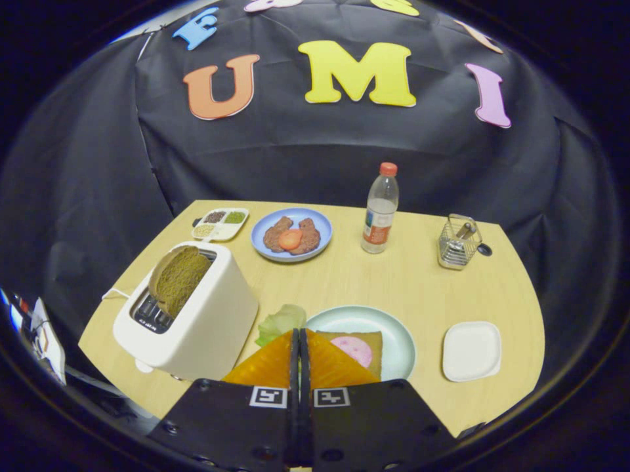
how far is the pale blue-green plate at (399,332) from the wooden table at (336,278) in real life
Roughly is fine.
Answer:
Close to 19 centimeters.
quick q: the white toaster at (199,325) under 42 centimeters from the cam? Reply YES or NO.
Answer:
YES
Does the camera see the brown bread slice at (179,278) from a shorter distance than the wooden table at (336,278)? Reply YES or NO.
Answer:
YES
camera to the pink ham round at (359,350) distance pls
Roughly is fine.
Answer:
Looks like 28 centimeters.
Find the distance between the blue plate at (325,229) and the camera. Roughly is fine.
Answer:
About 55 centimeters from the camera.
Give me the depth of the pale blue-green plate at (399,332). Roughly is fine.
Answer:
About 30 centimeters from the camera.
